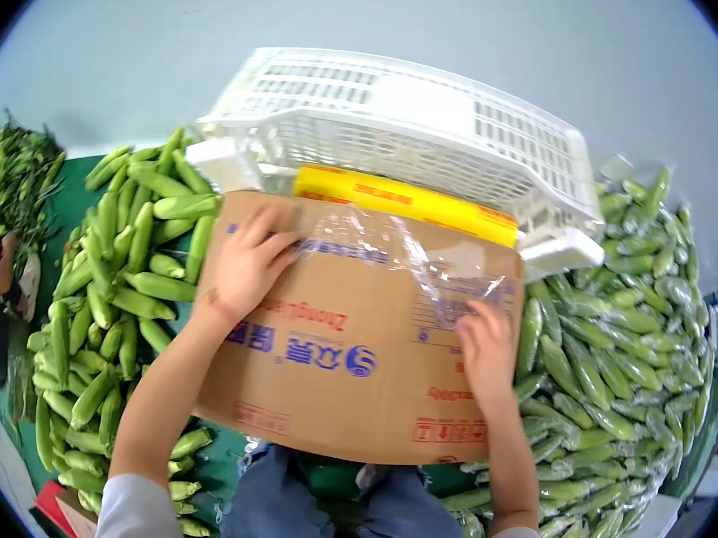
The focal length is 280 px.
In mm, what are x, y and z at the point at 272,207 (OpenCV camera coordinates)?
(-117, -83, 353)

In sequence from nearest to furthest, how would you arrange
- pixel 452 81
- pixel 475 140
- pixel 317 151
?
pixel 475 140 → pixel 452 81 → pixel 317 151

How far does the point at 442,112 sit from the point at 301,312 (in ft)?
1.00

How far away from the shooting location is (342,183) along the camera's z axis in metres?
0.47

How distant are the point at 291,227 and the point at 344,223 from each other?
73 mm

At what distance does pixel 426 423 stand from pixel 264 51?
22.28 inches

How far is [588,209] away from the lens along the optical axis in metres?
0.25

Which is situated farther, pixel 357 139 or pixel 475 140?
pixel 357 139

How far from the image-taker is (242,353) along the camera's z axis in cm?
33.3

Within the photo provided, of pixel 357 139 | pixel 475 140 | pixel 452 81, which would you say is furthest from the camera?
pixel 357 139

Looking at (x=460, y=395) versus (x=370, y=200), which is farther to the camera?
(x=370, y=200)

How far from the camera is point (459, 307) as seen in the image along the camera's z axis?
367mm

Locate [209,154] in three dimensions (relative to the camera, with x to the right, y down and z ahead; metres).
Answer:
(-0.187, -0.142, 0.287)

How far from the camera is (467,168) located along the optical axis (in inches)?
17.03

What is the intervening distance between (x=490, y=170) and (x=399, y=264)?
24.5 centimetres

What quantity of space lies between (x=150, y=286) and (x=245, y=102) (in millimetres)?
506

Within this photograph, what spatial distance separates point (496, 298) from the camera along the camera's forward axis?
38.2cm

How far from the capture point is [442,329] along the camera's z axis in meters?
0.36

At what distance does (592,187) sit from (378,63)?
1.112ft

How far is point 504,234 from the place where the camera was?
0.46 m

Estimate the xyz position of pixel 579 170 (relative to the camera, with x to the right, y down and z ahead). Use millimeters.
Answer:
(301, -134, 270)

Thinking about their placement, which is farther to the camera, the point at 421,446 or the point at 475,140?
the point at 421,446

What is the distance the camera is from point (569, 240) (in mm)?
272
